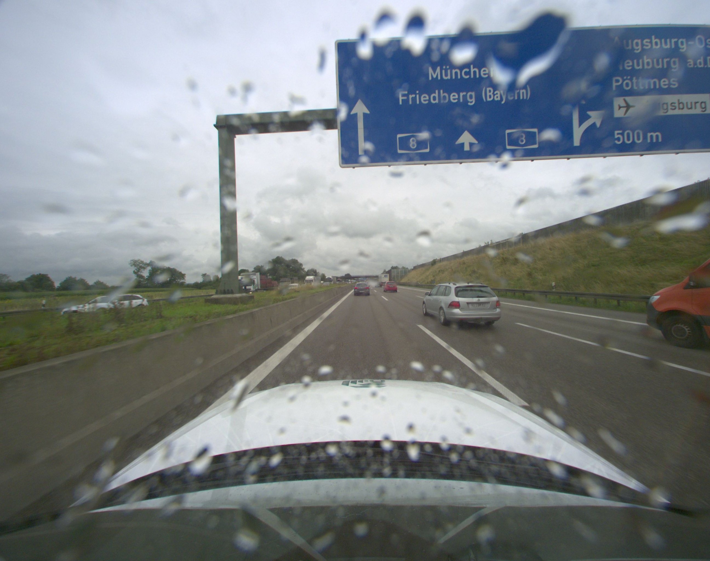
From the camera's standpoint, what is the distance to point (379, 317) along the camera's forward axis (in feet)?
36.1

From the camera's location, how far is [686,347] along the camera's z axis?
226 inches

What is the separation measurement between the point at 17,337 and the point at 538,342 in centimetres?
914

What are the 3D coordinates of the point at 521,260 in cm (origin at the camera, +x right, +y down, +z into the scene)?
(2083, -231, 3422)

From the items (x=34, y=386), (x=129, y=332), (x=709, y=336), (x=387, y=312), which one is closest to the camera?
(x=34, y=386)

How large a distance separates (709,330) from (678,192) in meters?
25.4

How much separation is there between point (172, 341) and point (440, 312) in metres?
7.89

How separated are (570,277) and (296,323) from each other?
2396 centimetres

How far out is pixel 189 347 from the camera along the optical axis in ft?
12.3

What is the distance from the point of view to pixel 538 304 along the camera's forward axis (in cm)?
1585

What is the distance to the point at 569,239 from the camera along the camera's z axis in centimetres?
3012

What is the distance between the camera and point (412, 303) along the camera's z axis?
17.6 m

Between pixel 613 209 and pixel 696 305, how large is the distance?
2886 centimetres

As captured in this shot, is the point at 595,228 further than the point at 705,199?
Yes

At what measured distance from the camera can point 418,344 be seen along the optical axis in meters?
6.31

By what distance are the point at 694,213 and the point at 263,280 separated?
46.9 m

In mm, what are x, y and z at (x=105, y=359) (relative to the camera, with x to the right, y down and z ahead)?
(-2483, 778, 2595)

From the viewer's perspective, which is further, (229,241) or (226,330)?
(229,241)

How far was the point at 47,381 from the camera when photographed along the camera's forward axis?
2.10 meters

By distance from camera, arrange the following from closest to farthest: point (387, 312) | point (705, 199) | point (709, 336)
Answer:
point (709, 336) → point (387, 312) → point (705, 199)

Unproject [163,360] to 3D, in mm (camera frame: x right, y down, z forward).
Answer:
(-2429, 1004, 3293)

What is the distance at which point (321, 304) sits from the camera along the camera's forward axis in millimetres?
14771

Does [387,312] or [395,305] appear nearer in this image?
[387,312]
